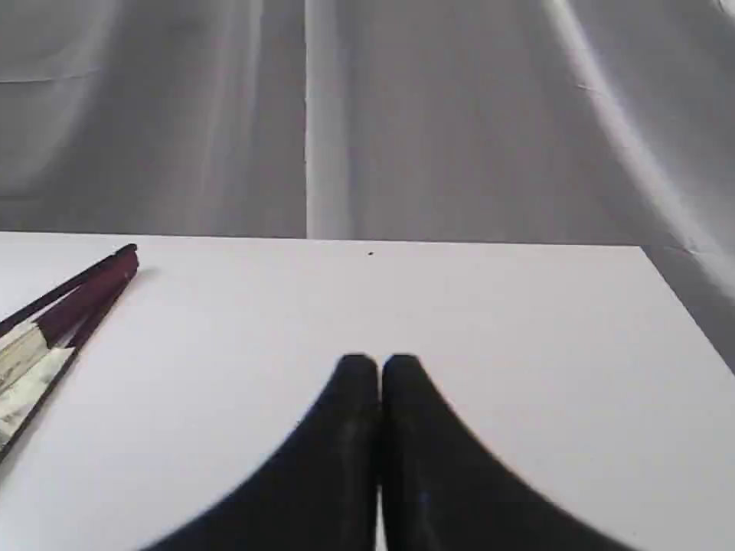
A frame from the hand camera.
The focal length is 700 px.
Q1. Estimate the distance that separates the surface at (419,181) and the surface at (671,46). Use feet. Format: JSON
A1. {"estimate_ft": 1.8}

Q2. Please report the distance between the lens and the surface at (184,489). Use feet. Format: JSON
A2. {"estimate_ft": 1.3}

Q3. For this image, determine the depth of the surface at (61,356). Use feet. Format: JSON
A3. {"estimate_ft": 1.7}

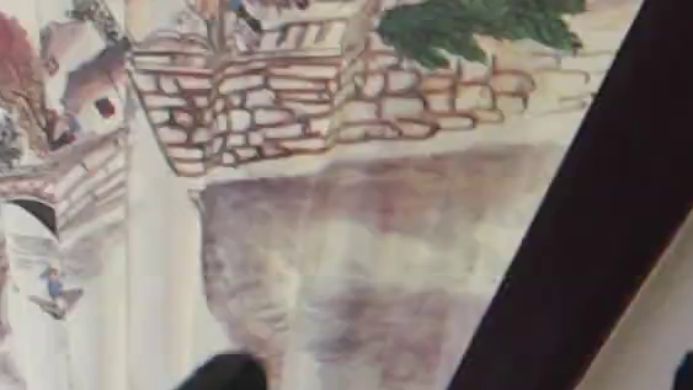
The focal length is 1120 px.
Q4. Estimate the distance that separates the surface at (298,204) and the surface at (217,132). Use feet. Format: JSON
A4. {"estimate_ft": 0.1}

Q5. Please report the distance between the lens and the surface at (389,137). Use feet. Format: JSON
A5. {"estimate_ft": 0.7}

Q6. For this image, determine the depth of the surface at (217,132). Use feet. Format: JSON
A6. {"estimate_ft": 0.8}

